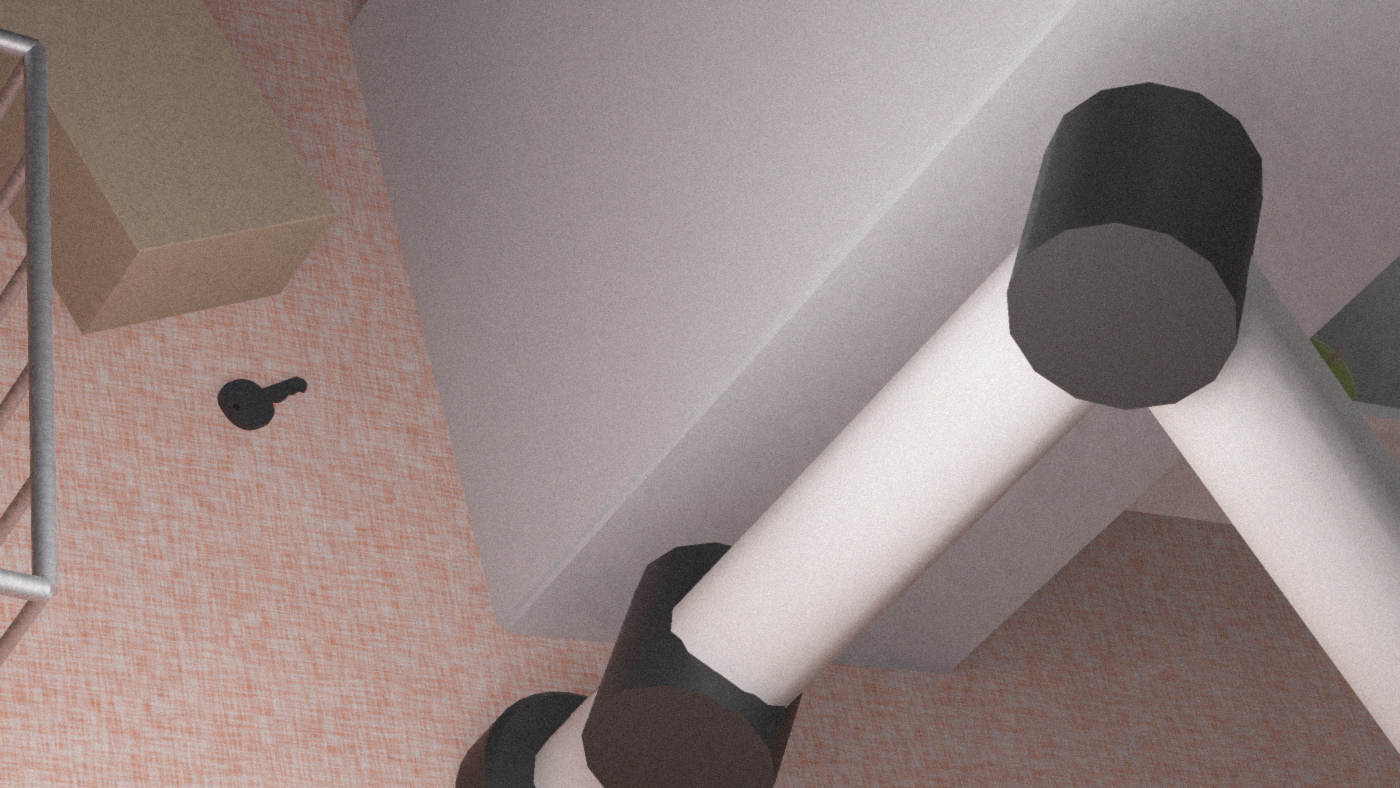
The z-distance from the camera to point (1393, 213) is 143 centimeters.
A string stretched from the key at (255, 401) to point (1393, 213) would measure 53 centimeters.
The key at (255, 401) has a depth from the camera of 153 centimeters.
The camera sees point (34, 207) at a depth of 124 centimeters.
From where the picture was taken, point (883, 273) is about 136 centimeters away.
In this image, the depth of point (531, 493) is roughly 152 centimeters.
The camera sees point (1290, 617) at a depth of 187 centimeters.
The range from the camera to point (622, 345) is 147 centimeters.
